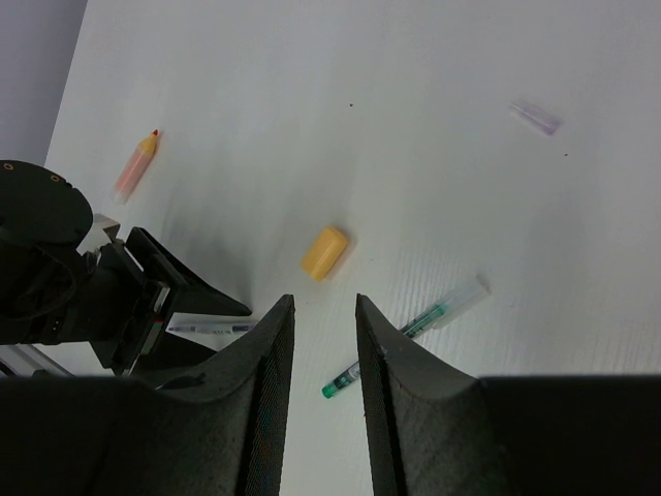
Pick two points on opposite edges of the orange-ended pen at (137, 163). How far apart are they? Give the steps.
True size ≈ 9.9 cm
Endpoints: (116, 200), (157, 131)
Size in pixels = √((157 - 116)² + (200 - 131)²) = 80 px
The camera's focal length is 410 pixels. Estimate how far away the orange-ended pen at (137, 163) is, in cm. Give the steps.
Depth = focal length · true size / size in pixels = 410 · 9.9 / 80 = 50.7 cm
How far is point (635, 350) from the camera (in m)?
0.216
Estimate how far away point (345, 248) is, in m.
0.319
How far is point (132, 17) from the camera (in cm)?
55.3
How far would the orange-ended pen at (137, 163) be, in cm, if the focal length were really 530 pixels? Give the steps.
Depth = focal length · true size / size in pixels = 530 · 9.9 / 80 = 65.6 cm
